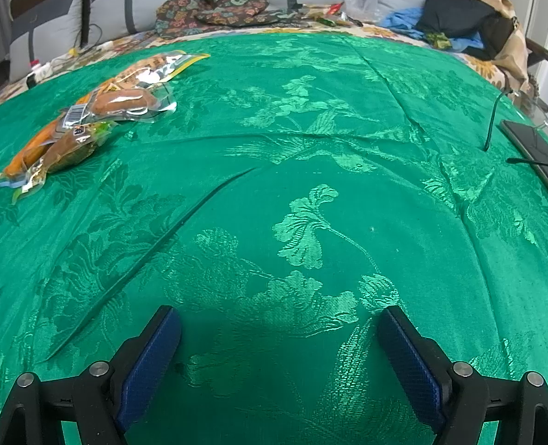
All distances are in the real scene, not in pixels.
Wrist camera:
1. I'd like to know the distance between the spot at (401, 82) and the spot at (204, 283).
11.7 in
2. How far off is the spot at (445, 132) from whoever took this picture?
8.1 in
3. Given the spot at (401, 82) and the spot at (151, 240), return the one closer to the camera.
The spot at (151, 240)
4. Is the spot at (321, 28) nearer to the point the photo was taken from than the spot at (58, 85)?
No
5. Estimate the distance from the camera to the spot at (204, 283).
5.0 in
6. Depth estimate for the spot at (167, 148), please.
7.7 in
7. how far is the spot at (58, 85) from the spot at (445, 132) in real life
24.1 in
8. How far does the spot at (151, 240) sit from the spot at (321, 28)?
34.8 in
